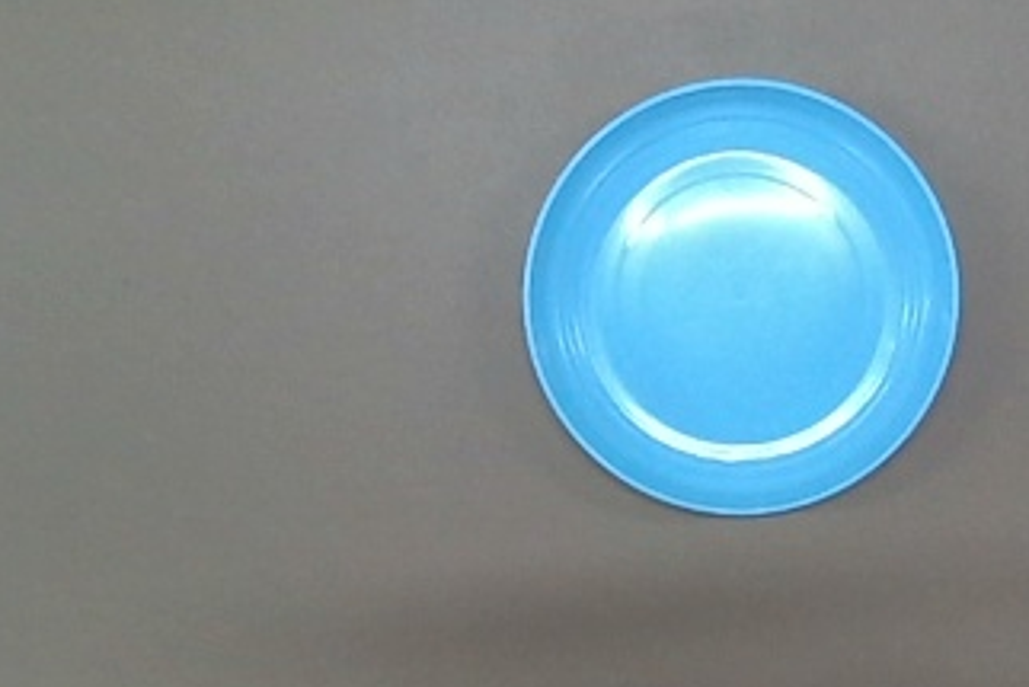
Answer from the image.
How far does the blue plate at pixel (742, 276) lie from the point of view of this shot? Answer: ~58.2 centimetres
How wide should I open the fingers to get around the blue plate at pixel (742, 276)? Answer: ~19.7 centimetres
